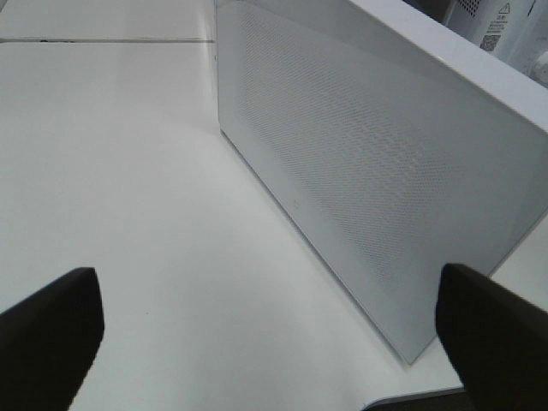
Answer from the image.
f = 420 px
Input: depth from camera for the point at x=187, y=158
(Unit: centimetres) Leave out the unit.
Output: 50
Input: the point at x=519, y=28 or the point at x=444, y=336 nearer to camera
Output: point at x=444, y=336
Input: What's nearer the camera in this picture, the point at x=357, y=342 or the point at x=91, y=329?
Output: point at x=91, y=329
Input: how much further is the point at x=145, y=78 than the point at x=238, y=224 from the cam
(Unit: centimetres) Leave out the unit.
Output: 16
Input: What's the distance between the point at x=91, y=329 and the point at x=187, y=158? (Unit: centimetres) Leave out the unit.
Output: 39
